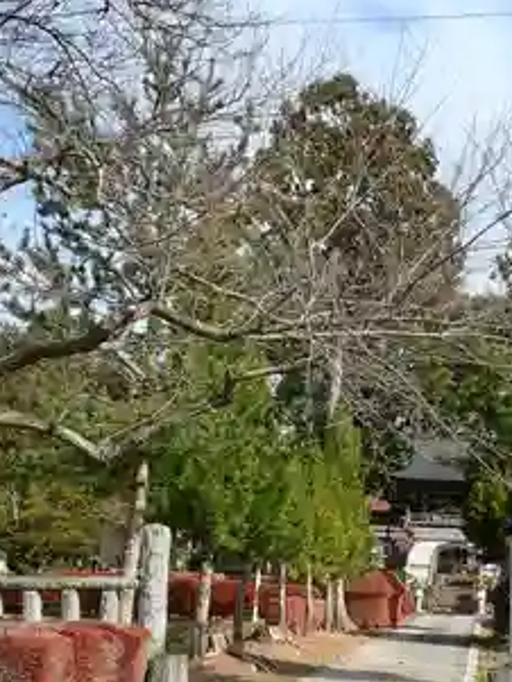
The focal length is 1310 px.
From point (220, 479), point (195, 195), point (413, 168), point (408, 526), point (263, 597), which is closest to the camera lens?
point (195, 195)

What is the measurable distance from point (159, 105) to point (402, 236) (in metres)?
2.24

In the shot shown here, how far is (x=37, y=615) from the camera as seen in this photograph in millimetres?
12954

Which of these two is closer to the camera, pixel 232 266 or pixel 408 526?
pixel 232 266

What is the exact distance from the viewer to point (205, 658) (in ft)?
63.9

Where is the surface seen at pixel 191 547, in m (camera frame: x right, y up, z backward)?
(-1.18, -3.75, -23.69)

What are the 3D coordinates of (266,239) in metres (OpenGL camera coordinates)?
(0.08, 0.77, -10.05)

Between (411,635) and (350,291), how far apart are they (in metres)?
25.7

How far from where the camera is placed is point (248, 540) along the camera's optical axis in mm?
20704

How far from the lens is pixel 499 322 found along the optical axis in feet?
32.1

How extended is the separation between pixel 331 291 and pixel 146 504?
9923 millimetres

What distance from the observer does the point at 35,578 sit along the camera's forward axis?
40.9 ft

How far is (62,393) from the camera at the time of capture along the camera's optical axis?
1303 cm

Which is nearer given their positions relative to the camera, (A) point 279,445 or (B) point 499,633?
(A) point 279,445

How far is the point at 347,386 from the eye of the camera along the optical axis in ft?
33.5

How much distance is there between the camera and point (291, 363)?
9284 mm

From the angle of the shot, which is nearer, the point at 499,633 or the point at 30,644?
the point at 30,644

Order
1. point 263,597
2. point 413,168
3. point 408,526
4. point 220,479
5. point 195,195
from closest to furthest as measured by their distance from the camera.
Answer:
point 195,195 < point 413,168 < point 220,479 < point 263,597 < point 408,526

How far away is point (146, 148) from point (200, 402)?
2.79 meters

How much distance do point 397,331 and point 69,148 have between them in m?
2.52

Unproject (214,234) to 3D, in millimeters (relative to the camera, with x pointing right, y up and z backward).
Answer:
(-293, 747, -9412)

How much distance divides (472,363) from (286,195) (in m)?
1.99

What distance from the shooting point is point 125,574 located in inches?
560
